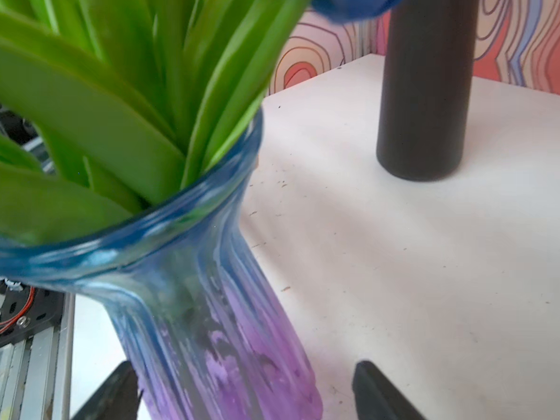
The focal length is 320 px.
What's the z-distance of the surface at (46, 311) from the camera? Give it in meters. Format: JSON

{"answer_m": 0.331}

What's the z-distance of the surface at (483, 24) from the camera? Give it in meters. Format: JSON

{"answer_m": 0.592}

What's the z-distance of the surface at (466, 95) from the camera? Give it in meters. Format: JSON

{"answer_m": 0.367}

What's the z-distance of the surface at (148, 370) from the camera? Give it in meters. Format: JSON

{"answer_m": 0.126}

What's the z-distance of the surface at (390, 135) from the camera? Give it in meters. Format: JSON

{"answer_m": 0.409}

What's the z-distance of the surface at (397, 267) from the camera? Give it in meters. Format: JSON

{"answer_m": 0.322}

